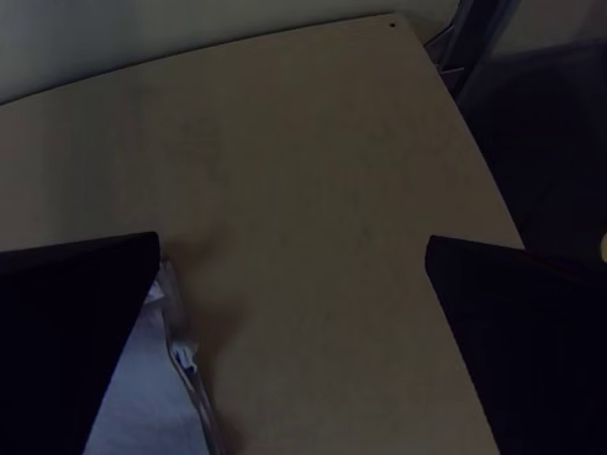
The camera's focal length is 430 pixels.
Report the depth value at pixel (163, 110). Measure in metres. Approximately 0.396 metres
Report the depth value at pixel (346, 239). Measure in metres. Approximately 0.369 metres
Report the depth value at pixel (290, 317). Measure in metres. Approximately 0.347 metres
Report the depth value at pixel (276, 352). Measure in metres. Approximately 0.337 metres
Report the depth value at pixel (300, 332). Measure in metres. Approximately 0.343 metres
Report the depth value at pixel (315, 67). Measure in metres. Approximately 0.421 metres
